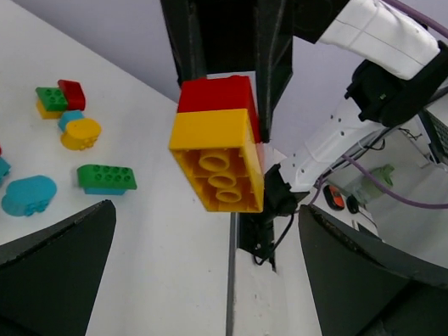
Prompt: Relative to the fingertips, is the yellow brick at x=213, y=148 or the green brick at x=94, y=176 nearer? Reply in plain English.
Response: Of the yellow brick at x=213, y=148 and the green brick at x=94, y=176, the one with less distance to the fingertips is the yellow brick.

